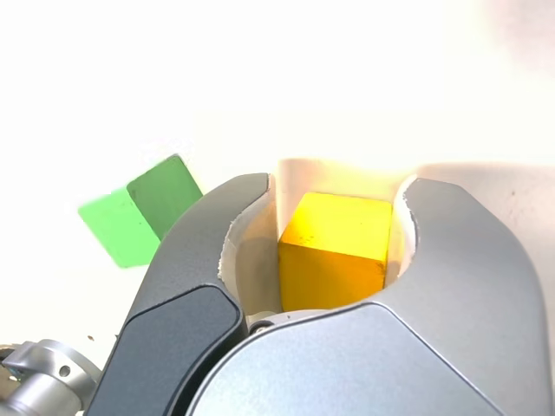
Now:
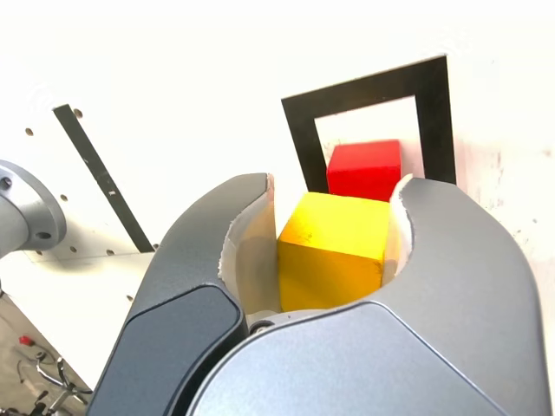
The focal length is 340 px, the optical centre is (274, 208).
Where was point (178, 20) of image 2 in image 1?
hidden
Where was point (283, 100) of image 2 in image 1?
hidden
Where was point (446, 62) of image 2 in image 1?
out of view
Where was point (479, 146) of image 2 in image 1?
out of view
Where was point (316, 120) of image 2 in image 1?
out of view
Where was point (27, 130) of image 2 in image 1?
[89, 337]
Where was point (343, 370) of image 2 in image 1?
on the gripper
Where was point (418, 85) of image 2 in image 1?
out of view
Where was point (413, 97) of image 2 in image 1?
out of view
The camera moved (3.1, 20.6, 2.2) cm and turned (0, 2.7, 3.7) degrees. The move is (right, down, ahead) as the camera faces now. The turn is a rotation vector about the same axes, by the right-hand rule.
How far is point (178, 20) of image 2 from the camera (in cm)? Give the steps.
Match in image 1: hidden, so can't triangulate
Depth ≈ 21.1 cm
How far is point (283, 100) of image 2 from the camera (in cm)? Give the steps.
Match in image 1: hidden, so can't triangulate
Depth ≈ 22.0 cm
